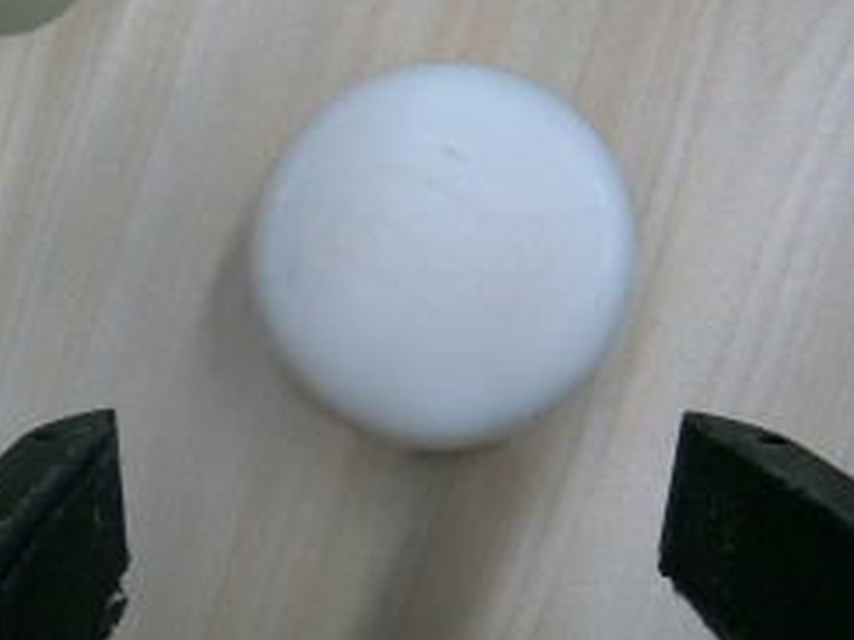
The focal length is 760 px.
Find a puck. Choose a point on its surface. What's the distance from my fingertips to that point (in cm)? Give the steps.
Where the fingertips would meet: pixel (394, 460), depth ≈ 11.4 cm
Puck: pixel (442, 253), depth ≈ 12.1 cm
Forward = object depth − fingertip depth = 12.1 − 11.4 = 0.7 cm
Right of the fingertips ≈ 0.8 cm
Down from the fingertips ≈ -3.2 cm
Distance = √(forward² + right² + down²) = √(0.7² + 0.8² + (-3.2)²) = 3.4 cm
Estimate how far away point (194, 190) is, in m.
0.163
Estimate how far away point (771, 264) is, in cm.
15.1
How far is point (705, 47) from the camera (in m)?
0.153
